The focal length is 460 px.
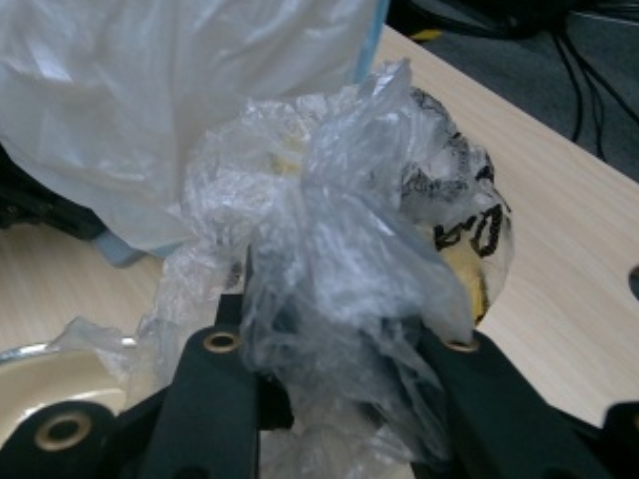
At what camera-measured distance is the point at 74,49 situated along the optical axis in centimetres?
17.5

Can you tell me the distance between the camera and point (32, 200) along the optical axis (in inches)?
12.07

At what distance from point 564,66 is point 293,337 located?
1.871 metres

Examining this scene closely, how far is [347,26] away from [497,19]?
5.774 ft

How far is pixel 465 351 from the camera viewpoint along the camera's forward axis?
0.074m

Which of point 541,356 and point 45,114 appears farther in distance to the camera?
point 541,356

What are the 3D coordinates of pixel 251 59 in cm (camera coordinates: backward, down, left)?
(-20.9, -8.3, 3.2)

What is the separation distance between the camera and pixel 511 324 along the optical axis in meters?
0.347

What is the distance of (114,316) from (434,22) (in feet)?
5.793

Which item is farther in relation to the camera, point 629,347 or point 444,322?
point 629,347

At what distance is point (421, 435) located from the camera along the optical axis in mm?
68

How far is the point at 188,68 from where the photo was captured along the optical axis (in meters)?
0.194

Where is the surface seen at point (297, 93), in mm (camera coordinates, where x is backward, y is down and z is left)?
(-241, -77, 12)

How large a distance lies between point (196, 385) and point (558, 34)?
2.036 m

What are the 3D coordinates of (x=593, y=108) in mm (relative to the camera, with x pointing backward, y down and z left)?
(-1515, -411, -851)

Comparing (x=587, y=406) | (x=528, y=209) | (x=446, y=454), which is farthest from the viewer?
(x=528, y=209)

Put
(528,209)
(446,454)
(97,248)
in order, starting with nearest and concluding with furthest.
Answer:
(446,454) → (97,248) → (528,209)

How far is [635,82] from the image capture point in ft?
5.236

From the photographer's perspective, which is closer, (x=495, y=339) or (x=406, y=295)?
(x=406, y=295)

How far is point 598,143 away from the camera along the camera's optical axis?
4.678ft

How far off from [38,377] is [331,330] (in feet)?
0.580

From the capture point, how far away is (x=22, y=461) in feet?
0.162

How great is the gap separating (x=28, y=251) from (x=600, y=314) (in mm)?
449
